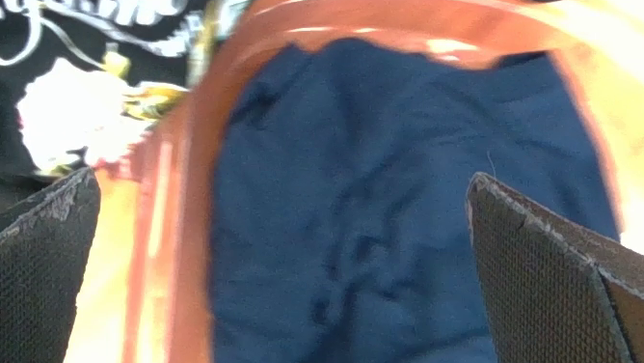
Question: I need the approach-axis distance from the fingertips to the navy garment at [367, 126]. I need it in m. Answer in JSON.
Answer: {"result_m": 0.167}

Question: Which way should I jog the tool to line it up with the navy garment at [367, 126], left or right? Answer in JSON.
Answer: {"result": "right"}

